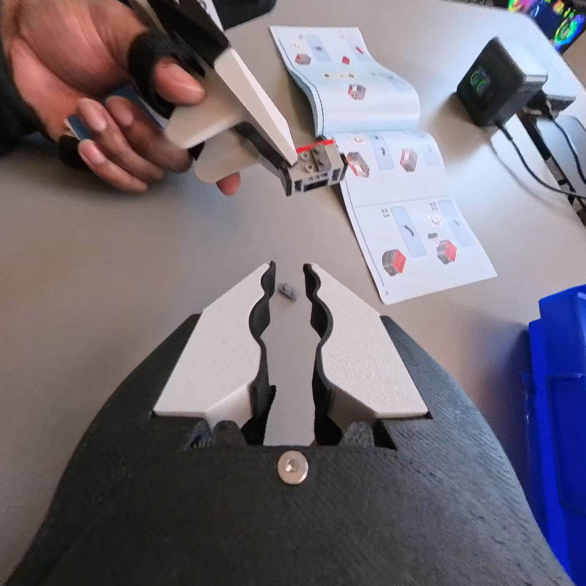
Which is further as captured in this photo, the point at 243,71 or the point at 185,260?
the point at 185,260

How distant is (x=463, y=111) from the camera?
33.5 centimetres

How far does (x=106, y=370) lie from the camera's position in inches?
6.65

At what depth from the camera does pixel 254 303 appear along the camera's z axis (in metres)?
0.101

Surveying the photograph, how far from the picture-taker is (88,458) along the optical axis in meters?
0.055

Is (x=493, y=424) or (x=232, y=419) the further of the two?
(x=493, y=424)

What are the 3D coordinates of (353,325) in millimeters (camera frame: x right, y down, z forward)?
(22, 11, 92)

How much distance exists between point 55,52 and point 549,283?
1.406ft

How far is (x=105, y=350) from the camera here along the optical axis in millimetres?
173

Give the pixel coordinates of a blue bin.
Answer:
[572, 398]

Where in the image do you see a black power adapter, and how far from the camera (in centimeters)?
[495,84], 29.8 centimeters

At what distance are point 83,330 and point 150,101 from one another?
0.149m

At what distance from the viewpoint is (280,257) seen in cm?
21.9

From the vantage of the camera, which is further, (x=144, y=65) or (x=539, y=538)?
(x=144, y=65)

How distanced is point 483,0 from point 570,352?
3.196 m

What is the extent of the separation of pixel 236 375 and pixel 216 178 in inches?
6.19

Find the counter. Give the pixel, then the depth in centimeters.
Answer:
[85,264], 18.9 centimeters

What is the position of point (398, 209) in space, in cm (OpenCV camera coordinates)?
(10.4, -8.3, 25.5)

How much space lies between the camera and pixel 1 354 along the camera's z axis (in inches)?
6.38

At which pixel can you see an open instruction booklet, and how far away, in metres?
(385,181), 0.258 metres

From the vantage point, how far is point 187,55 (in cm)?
13.9
